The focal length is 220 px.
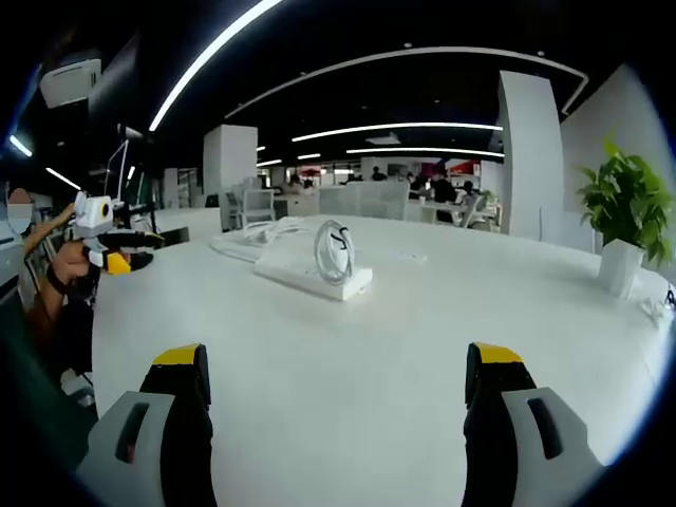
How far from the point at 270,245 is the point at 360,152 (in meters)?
4.97

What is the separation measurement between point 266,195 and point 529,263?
127.96 inches

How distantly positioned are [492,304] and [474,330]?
0.282ft

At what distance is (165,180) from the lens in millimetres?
4073

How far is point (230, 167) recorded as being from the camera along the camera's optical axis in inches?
165.46

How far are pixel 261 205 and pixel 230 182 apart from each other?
180.7cm

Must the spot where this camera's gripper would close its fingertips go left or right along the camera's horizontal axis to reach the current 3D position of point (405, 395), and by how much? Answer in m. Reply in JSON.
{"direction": "right", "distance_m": 0.044}

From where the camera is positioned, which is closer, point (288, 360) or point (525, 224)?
point (288, 360)

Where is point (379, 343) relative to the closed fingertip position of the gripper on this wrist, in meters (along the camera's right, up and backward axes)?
(0.033, -0.043, -0.094)

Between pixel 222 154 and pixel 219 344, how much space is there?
4.98 m

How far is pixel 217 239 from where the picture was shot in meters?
0.70

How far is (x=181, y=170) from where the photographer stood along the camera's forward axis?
4309 millimetres

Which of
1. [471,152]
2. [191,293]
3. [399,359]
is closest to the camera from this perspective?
[399,359]

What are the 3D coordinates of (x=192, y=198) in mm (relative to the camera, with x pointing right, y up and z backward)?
(-3623, 1335, -4583)

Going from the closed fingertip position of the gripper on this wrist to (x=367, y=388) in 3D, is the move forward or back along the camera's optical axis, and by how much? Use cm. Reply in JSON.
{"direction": "forward", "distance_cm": 3.5}

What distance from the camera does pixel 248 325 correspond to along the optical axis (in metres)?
0.25

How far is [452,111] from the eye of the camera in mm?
3071

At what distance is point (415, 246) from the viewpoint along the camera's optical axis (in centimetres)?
60.5

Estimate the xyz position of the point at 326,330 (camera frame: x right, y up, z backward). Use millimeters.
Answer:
(-13, -91, -248)

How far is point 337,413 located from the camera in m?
0.14

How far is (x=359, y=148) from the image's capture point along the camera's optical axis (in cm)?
494.8

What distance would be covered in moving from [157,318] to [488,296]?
51.2cm

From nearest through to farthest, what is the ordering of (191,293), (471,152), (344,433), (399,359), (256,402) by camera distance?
1. (344,433)
2. (256,402)
3. (399,359)
4. (191,293)
5. (471,152)

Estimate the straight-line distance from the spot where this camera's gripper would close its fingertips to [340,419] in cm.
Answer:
7.0

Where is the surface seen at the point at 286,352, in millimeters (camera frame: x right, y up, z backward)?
(-53, -103, -208)

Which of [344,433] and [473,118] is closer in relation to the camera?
[344,433]

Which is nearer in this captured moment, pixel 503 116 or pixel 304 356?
pixel 304 356
